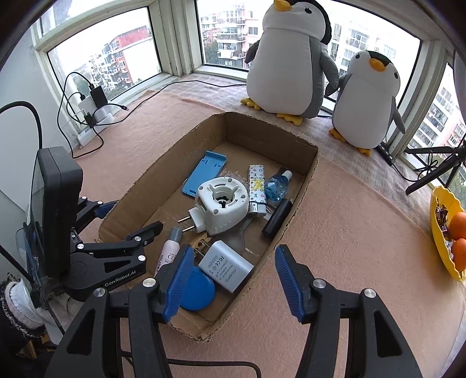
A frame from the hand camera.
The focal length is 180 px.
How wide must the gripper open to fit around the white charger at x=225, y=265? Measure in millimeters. Approximately 46 millimeters.
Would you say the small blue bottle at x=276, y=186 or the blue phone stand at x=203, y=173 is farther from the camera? The blue phone stand.
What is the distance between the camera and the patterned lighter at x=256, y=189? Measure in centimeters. Approximately 23.1 centimeters.
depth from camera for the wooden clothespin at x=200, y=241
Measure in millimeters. Approximately 199 millimeters.
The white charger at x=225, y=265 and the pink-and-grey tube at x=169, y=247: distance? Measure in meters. Approximately 0.071 meters.
